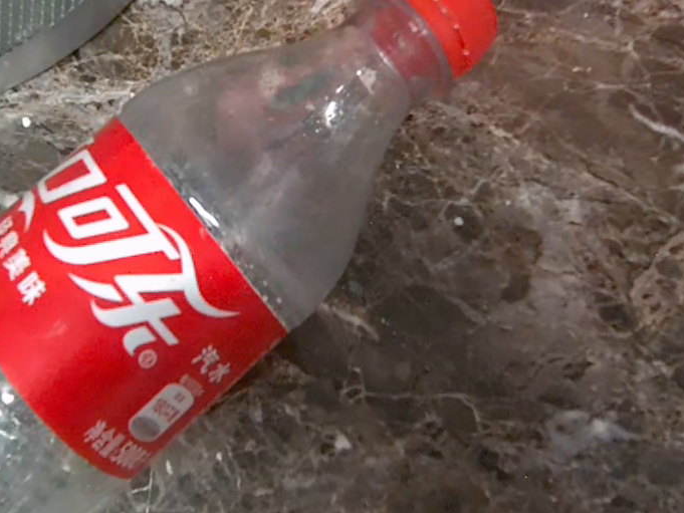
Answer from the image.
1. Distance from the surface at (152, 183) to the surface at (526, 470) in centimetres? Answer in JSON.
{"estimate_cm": 10.9}
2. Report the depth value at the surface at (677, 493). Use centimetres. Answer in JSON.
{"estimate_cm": 17.2}
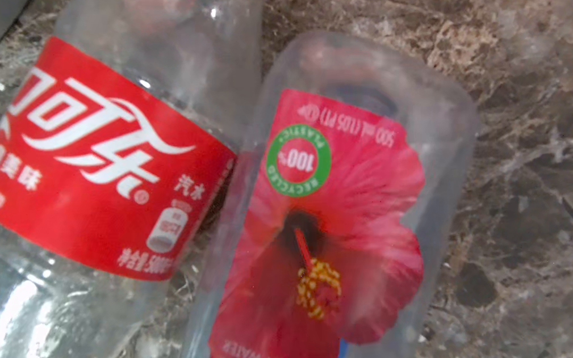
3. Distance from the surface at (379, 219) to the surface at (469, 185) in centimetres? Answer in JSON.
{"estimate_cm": 8.2}
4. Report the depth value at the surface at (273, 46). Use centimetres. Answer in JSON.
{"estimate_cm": 16.8}
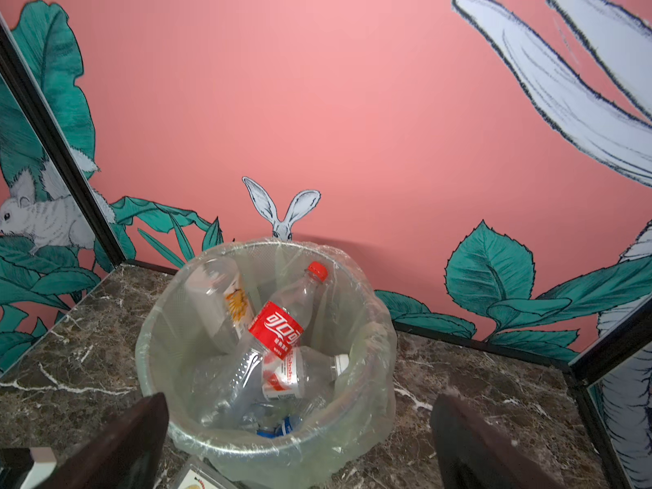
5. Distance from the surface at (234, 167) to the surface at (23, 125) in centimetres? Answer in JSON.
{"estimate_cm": 46.5}
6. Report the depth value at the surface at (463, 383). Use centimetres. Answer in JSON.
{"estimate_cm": 56.9}
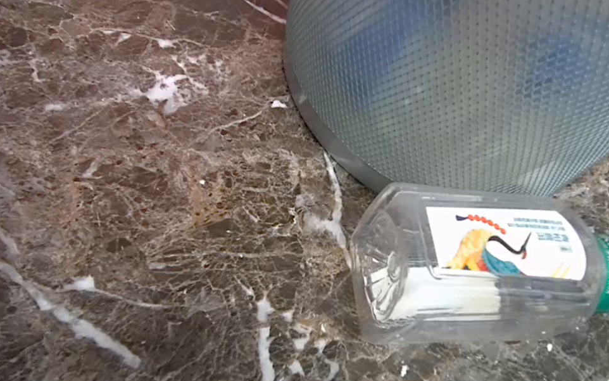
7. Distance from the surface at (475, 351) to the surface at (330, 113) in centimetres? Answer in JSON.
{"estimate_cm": 14.1}
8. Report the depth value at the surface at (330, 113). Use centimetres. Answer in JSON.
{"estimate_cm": 23.8}
